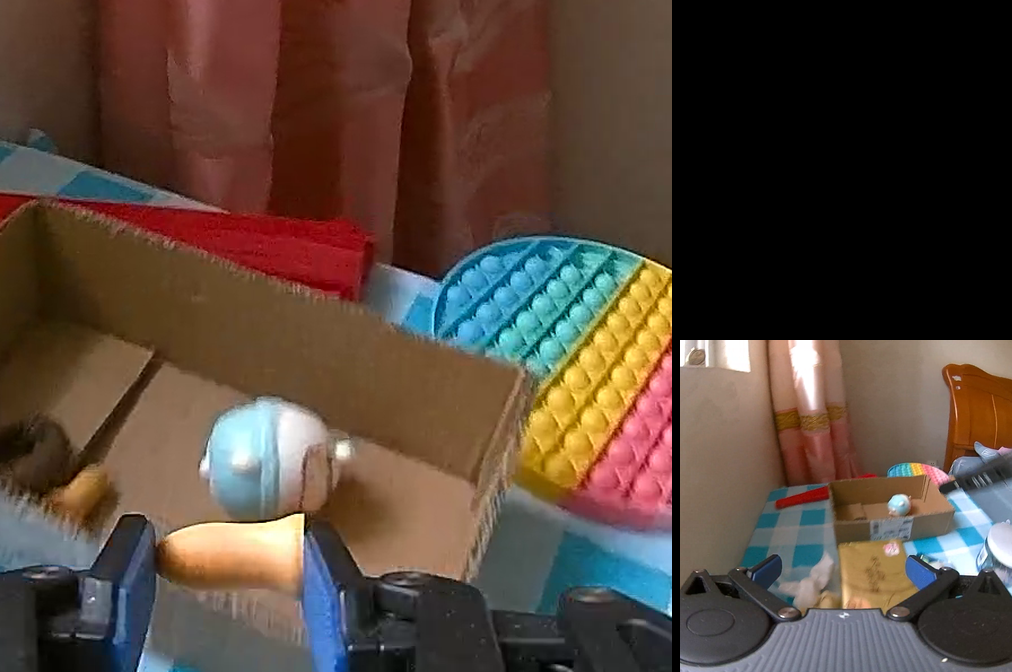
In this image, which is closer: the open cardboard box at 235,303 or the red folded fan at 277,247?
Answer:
The open cardboard box.
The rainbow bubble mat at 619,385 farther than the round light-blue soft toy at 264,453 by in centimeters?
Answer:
10.3 cm.
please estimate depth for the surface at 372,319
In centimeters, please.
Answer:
31.2 cm.
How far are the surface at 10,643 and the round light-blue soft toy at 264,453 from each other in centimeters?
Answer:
21.2 cm.
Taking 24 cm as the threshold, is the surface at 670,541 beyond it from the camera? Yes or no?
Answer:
Yes.
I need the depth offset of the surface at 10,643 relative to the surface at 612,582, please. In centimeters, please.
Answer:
-24.4 cm.
